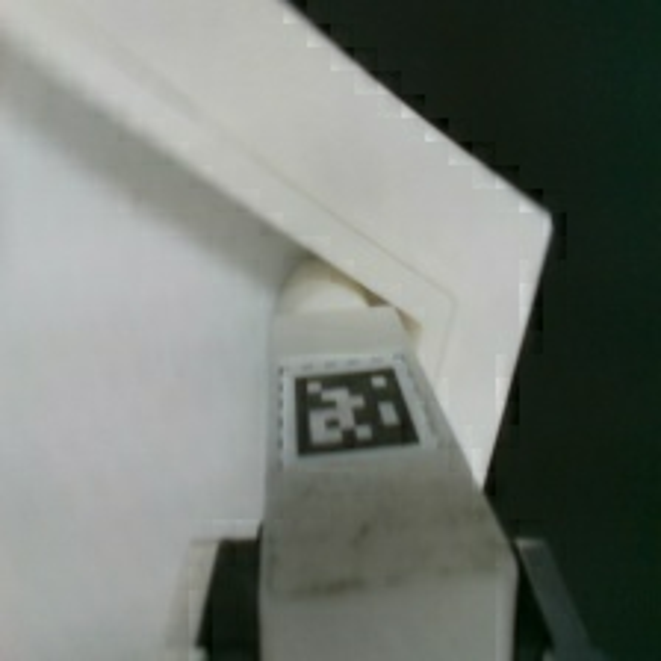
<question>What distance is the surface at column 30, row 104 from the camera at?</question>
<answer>12.6 cm</answer>
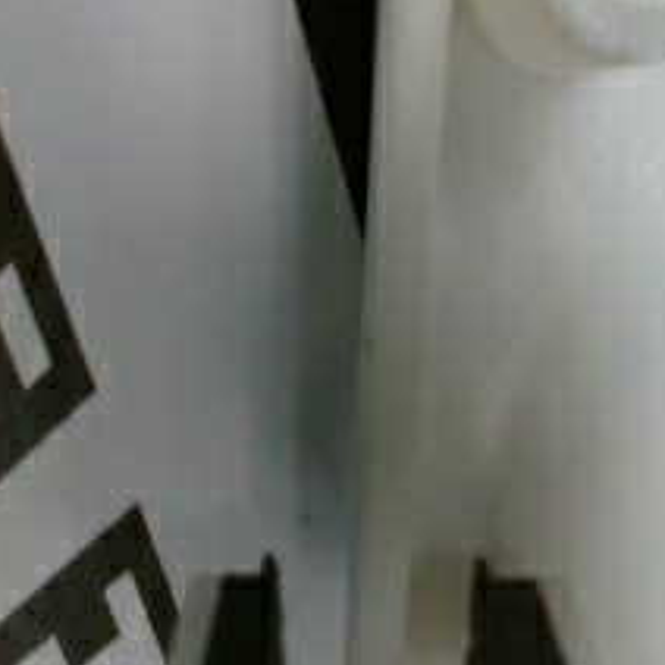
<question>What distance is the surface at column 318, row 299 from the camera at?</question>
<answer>9.0 cm</answer>
